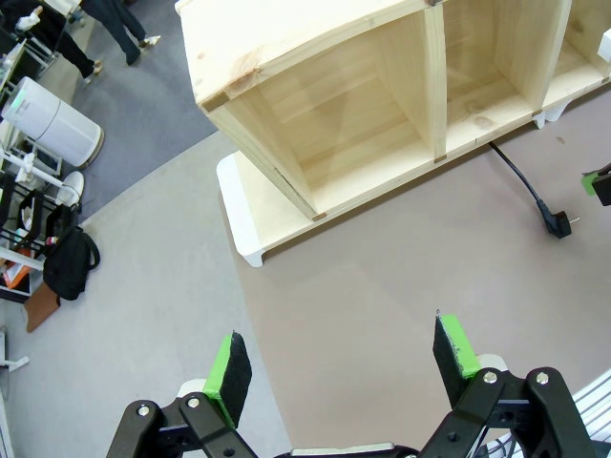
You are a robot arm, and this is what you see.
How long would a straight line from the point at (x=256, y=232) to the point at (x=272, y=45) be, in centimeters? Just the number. 32.3
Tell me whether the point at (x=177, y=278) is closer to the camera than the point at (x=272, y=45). No
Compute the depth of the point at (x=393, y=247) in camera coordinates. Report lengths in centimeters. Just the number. 50.2
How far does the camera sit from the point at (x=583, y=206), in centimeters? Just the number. 41.4
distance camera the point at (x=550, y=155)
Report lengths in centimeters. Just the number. 45.3
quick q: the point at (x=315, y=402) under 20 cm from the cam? No
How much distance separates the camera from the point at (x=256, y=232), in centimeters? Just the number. 52.2
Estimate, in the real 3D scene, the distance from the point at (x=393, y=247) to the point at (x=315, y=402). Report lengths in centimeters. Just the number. 25.8
